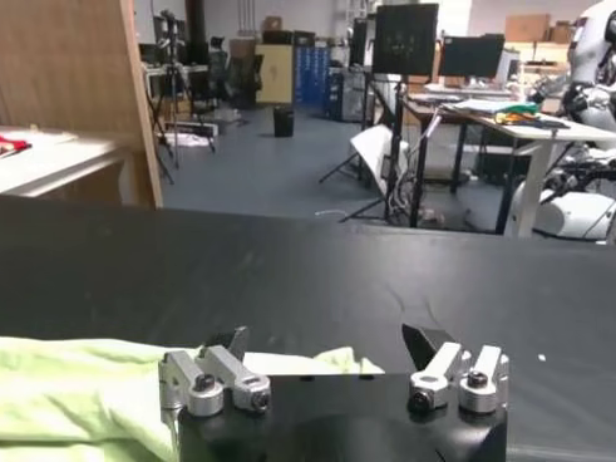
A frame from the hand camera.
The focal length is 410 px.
[request] In three-dimensional space, how far apart are the spot at pixel (246, 123) and the spot at pixel (346, 195) in m?
[reply] Around 3.34 m
[request] what depth is the spot at pixel (1, 392) at
Measure in m.
[reply] Around 0.30 m
[request] is the spot at pixel (256, 52) behind the spot at pixel (246, 123) depth-wise
Reply YES or NO.
[reply] YES
[request] What depth would a depth sensor at the camera report for the spot at pixel (346, 195) in m?
[reply] Around 3.21 m
[request] i need the depth for the spot at pixel (79, 388)
Measure in m.
[reply] Around 0.30 m
[request] Depth to the spot at pixel (425, 324), please. Measure in m.
[reply] Around 0.40 m
[request] Is the camera more than 1 m away from the spot at pixel (405, 50)? Reply YES or NO.
[reply] YES
